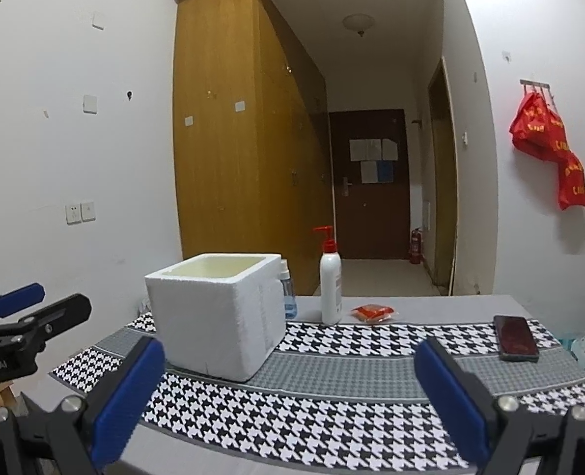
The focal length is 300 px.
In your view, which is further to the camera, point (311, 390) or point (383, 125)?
point (383, 125)

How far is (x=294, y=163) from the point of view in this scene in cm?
237.0

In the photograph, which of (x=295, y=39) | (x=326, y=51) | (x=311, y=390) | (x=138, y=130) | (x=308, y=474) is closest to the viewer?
(x=308, y=474)

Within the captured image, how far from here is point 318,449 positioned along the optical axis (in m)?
0.273

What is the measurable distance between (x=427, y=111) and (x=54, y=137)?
10.644 ft

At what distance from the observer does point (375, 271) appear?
3.506m

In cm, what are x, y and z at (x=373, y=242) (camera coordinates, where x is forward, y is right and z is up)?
(404.7, 111.5, -6.2)

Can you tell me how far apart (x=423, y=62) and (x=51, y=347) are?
372.8cm

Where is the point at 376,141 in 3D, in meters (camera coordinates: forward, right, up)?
(3.800, 1.126, 1.294)

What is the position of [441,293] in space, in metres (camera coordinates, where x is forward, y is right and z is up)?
(2.611, 1.435, -0.529)

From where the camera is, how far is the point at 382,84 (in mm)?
3626

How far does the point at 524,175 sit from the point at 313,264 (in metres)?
2.113

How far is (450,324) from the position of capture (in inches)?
20.98

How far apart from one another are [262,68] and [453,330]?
1.779 metres

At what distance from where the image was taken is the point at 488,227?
1.373 m

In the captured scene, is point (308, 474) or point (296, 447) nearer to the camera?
point (308, 474)

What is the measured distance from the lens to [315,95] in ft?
10.299

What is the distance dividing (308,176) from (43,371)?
99.78 inches

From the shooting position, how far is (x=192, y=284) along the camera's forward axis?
399 mm

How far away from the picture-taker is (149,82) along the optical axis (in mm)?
1496

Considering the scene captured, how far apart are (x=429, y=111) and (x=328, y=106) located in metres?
1.573

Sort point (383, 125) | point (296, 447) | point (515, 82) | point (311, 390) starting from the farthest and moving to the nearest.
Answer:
point (383, 125)
point (515, 82)
point (311, 390)
point (296, 447)
